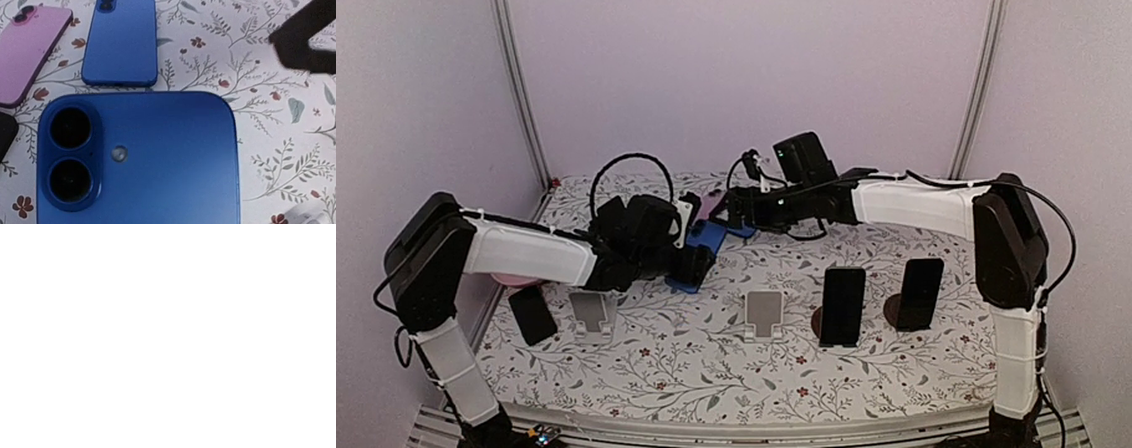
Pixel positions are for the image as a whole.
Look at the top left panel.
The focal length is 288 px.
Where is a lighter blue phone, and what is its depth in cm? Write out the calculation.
Position in the image: (118, 40)
Edges: (87, 39), (156, 41)
Span in the image = sqrt((156 - 87)^2 + (41 - 39)^2) = 69 px
Physical span ≈ 7.0 cm
Depth = focal length * physical span / span in the image = 288 * 7.0 / 69 = 29.2 cm
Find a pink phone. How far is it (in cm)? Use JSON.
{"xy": [17, 57], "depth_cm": 26.5}
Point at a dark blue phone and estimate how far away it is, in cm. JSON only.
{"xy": [137, 216], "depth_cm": 9.2}
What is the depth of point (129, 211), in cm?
9.3
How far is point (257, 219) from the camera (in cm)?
20.4
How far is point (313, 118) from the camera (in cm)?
25.4
